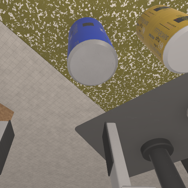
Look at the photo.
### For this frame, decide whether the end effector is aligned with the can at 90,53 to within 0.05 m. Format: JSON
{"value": true}

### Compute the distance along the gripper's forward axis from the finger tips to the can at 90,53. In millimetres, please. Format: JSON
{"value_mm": 113}

